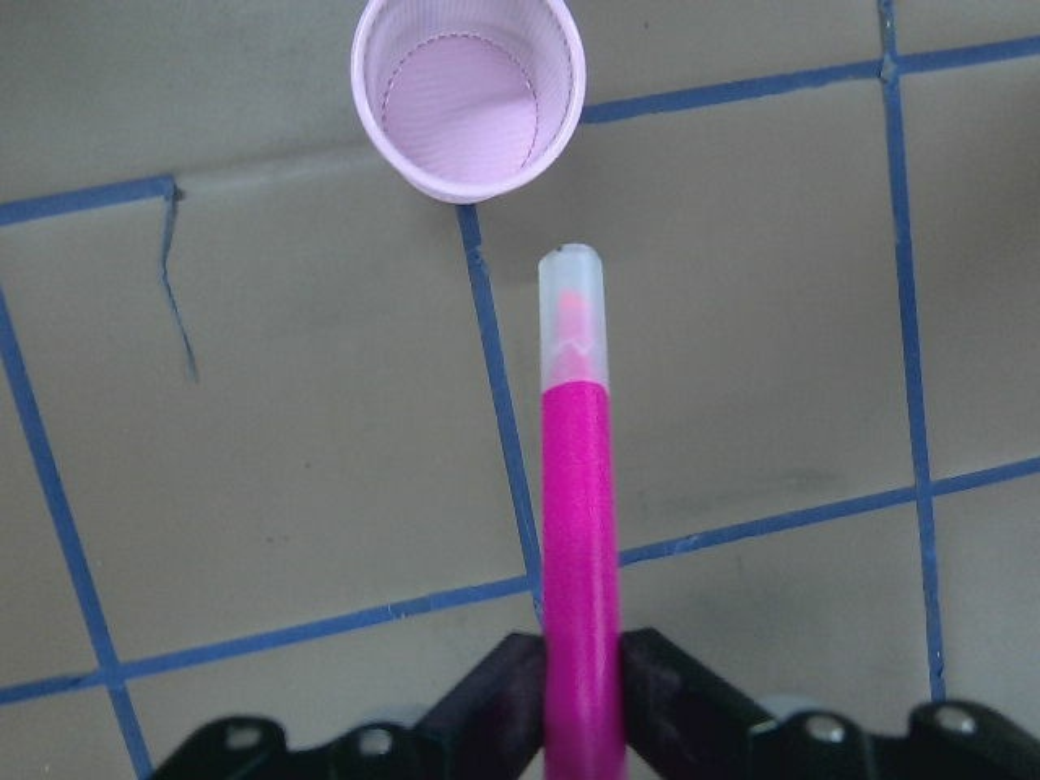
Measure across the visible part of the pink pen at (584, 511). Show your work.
True span: about 1.5 cm
Opposite edges: (544, 512), (613, 511)
Span in pixels = sqrt((613 - 544)^2 + (512 - 511)^2) = 69 px
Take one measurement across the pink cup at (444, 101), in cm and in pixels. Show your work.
True span: about 8.8 cm
Opposite edges: (355, 101), (582, 101)
Span in pixels = 582 - 355 = 227 px
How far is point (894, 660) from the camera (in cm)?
47.4
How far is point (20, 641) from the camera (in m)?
0.40
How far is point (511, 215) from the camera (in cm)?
39.5
